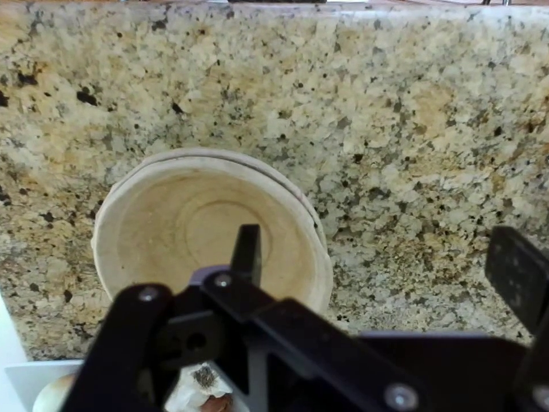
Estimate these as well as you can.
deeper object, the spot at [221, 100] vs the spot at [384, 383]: the spot at [221, 100]
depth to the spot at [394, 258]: 44.5 cm
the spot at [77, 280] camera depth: 47.2 cm
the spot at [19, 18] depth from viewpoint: 35.1 cm
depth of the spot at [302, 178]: 40.7 cm
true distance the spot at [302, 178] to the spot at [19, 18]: 27.0 cm
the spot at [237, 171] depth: 32.5 cm
